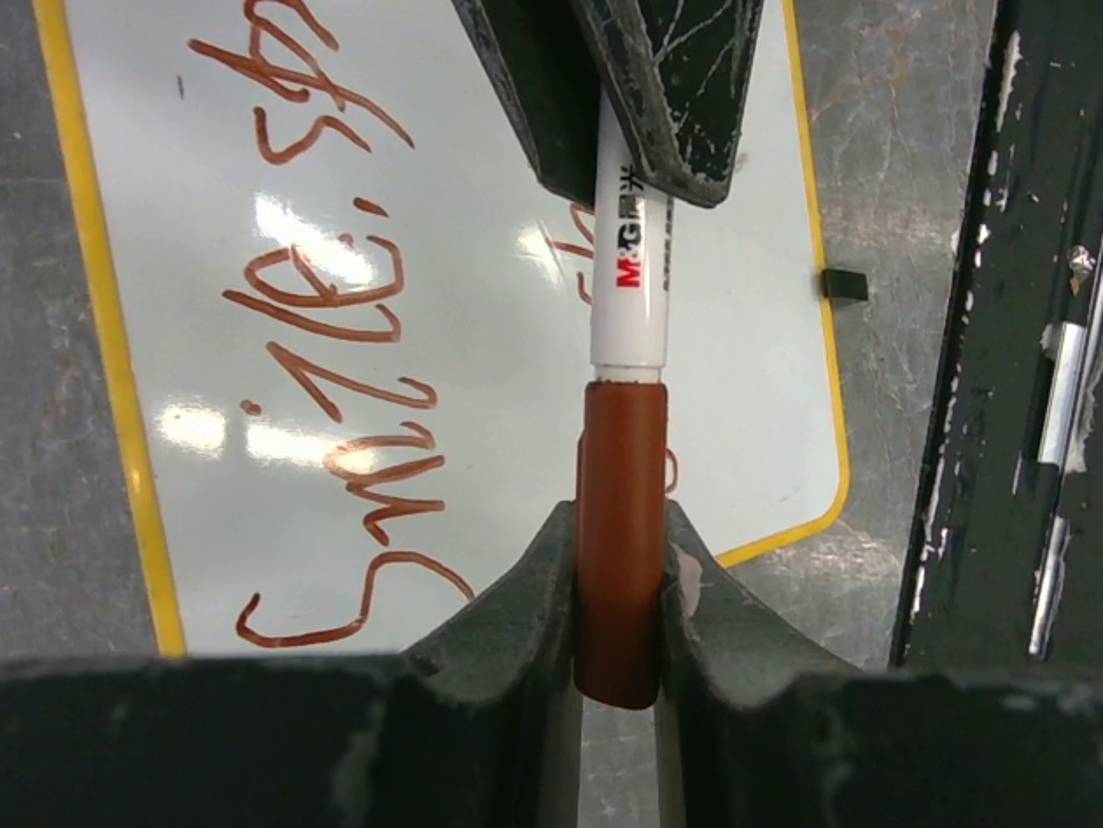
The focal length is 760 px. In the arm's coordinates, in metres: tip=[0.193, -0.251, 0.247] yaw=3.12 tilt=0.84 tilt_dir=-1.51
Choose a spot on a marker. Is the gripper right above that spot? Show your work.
Marker: pixel (631, 298)
Going straight down, the gripper lands at: (663, 436)
Offset right in the picture ≈ 0.006 m, ignoring height (the point only appears left of the landing spot because of the viewpoint)
Offset up in the picture ≈ 0.037 m
Picture right, in the arm's axes = (cos(yaw), sin(yaw)) = (cos(3.12), sin(3.12)) = (-1.000, 0.022)
Picture up, in the arm's axes = (-sin(yaw), cos(yaw)) = (-0.022, -1.000)
Move = offset right × picture right + offset up × picture up = 0.006 × (-1.000, 0.022) + 0.037 × (-0.022, -1.000) = (-0.007, -0.037) m
Goal = tip + move = (0.193, -0.251) + (-0.007, -0.037) = (0.186, -0.288) m
Distance to move = √((-0.007)² + (-0.037)²) = 0.038 m
Lined up (within 0.02 m)? 0.038 ≥ 0.02, so no
